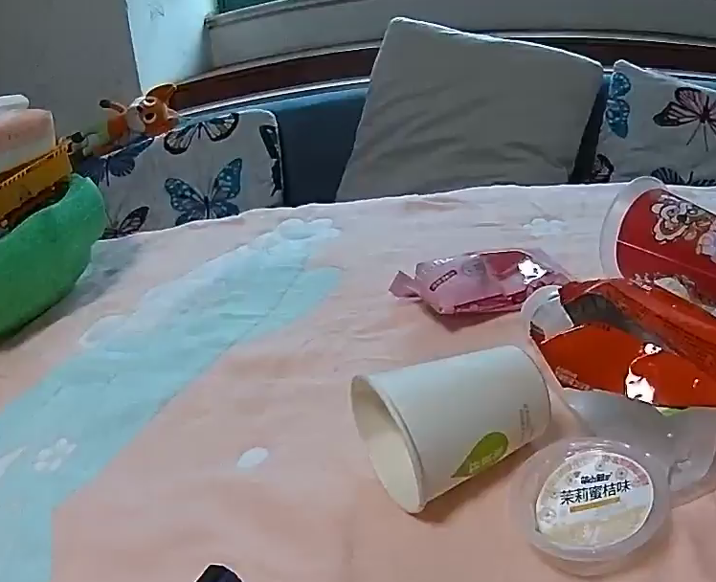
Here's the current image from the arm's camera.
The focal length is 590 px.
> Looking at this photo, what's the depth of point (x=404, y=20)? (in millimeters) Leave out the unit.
1296
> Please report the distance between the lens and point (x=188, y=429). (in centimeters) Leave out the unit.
37.4
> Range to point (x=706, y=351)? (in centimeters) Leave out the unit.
24.3
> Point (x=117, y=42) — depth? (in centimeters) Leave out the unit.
149.4
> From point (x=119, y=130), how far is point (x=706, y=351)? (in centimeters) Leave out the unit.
155.7
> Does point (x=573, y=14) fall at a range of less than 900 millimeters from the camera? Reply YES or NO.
NO
